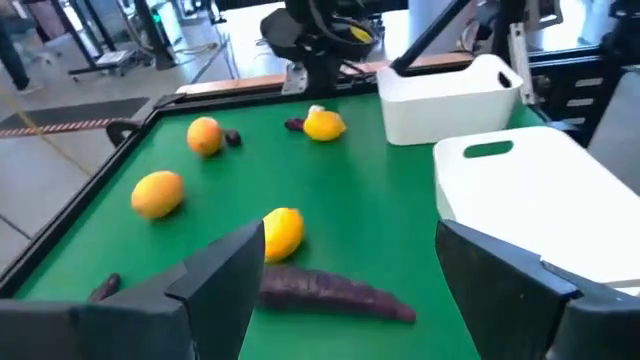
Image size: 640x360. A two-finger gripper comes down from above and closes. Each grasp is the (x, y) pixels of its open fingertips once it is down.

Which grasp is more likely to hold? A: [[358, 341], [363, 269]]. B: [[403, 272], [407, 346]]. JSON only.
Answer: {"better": "A", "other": "slips"}

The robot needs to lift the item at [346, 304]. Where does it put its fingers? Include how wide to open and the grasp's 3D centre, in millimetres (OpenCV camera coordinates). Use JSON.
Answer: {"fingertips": [[319, 336], [331, 264]], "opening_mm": 77, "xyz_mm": [3, 112, 317]}

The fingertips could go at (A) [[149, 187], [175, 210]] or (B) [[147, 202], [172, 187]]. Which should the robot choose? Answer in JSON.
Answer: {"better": "A", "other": "too_narrow"}

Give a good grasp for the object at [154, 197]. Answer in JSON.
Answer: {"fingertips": [[129, 214], [190, 182]]}

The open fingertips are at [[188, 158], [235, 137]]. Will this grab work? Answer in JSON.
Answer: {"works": false, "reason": "slips"}

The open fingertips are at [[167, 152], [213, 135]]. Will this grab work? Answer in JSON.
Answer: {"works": false, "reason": "finger_hits_object"}

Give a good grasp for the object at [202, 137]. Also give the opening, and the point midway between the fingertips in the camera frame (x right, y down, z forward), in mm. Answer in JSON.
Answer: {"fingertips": [[184, 148], [229, 132]], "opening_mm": 81, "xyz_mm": [-198, -74, 555]}

